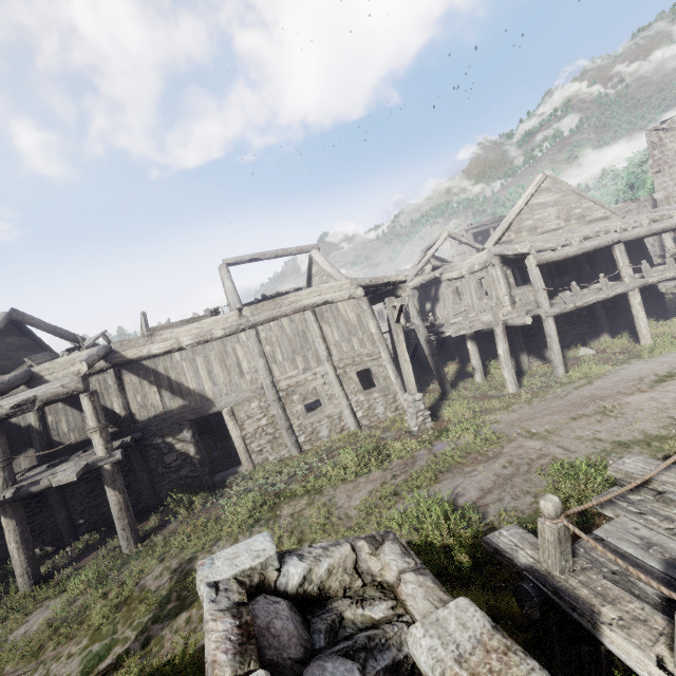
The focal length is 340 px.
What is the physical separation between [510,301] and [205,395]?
1379cm

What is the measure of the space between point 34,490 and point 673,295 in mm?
35258

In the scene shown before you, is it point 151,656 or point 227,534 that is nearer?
point 151,656

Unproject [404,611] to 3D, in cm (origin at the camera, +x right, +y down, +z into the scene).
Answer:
(42, 173, 215)

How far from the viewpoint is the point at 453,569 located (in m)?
5.88

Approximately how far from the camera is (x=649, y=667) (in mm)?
2457

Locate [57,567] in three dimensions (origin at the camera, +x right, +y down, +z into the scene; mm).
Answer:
(-7623, 6245, 9188)

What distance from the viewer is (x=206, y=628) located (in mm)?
1724

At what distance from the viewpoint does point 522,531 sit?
4027 mm

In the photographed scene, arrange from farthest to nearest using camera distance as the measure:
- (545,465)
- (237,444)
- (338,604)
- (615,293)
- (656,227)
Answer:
(656,227), (615,293), (237,444), (545,465), (338,604)

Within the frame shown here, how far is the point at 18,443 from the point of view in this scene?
10.6 m

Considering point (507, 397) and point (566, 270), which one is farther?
point (566, 270)

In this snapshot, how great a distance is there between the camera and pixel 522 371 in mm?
15758

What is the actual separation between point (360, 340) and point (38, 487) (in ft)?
35.4

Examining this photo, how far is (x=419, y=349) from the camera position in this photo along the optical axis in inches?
799

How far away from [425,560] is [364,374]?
10721mm

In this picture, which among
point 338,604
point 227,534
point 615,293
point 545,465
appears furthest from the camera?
point 615,293

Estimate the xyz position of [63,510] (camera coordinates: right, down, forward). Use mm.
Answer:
(-8635, 5441, 10648)

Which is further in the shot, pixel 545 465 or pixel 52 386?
pixel 52 386

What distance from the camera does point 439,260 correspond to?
102 ft

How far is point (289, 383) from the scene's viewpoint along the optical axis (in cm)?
1297

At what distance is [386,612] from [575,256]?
1665cm

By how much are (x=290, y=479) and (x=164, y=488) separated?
449 cm
